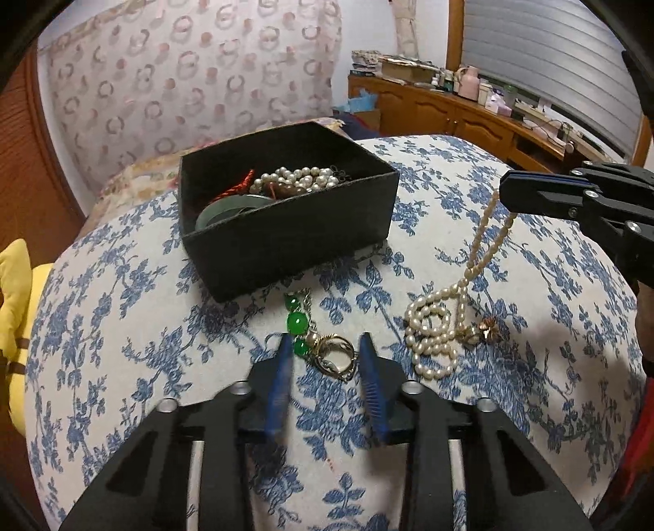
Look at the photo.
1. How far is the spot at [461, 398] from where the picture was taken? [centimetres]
Approx. 10.7 centimetres
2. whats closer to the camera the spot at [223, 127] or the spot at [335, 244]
The spot at [335, 244]
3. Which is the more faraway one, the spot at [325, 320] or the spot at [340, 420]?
The spot at [325, 320]
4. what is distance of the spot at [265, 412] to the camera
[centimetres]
Approx. 6.9 centimetres
